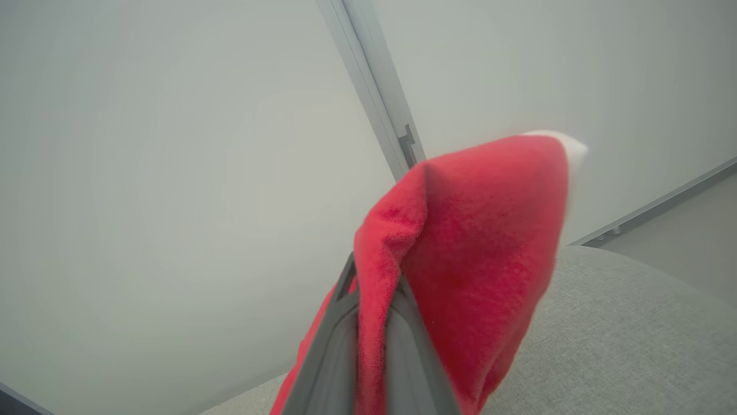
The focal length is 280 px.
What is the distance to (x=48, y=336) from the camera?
22.16 inches

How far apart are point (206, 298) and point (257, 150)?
328mm

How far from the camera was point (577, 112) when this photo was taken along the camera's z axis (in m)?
0.502

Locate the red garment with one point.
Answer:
(484, 230)

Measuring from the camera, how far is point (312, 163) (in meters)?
0.489

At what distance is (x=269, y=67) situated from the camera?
42.2cm

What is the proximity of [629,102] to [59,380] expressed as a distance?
124.6 centimetres

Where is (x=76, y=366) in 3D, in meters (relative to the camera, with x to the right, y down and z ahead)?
(-0.589, 0.275, 0.549)

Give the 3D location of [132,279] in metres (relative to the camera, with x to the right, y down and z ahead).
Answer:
(-0.456, 0.095, 0.541)

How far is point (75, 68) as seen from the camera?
1.279 ft

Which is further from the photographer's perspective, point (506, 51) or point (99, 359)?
point (99, 359)

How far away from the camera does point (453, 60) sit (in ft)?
1.465

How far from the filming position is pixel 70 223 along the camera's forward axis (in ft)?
1.578

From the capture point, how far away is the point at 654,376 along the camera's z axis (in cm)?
18.3

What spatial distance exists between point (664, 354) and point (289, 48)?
0.531m

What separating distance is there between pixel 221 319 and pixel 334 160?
0.418 m

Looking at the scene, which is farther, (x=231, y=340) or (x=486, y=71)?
(x=231, y=340)

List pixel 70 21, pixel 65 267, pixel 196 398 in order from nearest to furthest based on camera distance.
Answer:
pixel 70 21 < pixel 65 267 < pixel 196 398
